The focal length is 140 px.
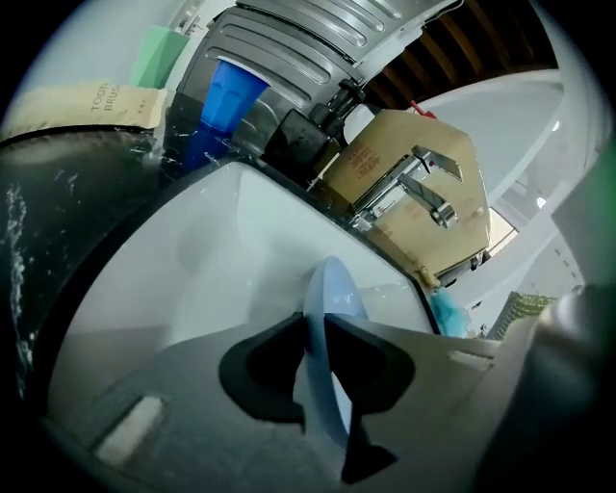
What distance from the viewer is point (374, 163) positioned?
37.3 cm

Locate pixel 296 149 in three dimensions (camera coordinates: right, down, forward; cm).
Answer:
(-1.5, -11.0, 15.3)

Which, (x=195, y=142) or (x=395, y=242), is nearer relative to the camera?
(x=195, y=142)

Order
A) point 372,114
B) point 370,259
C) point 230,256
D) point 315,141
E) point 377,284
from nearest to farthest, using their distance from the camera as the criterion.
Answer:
point 315,141, point 230,256, point 370,259, point 377,284, point 372,114

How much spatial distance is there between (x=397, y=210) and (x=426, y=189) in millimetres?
171

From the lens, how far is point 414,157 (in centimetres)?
18.6

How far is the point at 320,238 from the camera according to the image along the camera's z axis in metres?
0.223

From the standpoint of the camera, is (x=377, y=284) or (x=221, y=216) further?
(x=377, y=284)

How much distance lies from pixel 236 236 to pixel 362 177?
1.249 feet

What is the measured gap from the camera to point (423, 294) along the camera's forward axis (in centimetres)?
28.0

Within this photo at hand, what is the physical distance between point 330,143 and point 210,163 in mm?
125

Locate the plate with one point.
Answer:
(332, 290)

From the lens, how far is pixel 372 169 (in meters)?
0.371

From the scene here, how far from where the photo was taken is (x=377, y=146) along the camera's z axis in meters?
0.391

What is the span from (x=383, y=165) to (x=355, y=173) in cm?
11.0

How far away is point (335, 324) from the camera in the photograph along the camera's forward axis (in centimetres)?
8.3

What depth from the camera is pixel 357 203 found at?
0.867 feet

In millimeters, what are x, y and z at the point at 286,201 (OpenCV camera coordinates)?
(-31, -54, 185)
